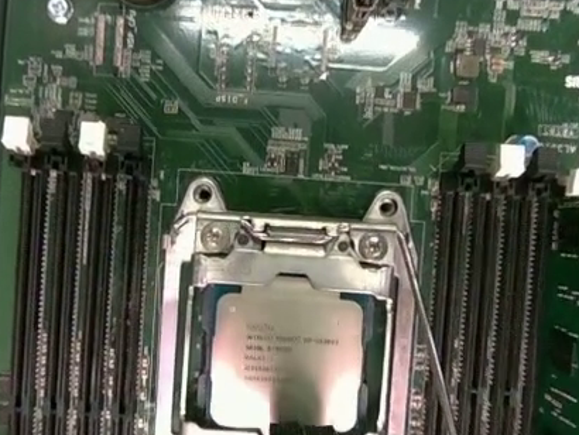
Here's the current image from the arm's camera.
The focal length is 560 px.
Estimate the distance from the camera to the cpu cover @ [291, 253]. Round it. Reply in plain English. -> I'd estimate 16cm.
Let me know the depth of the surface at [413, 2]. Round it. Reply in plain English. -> Around 17cm.
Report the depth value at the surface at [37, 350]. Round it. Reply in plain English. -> Roughly 16cm from the viewpoint.
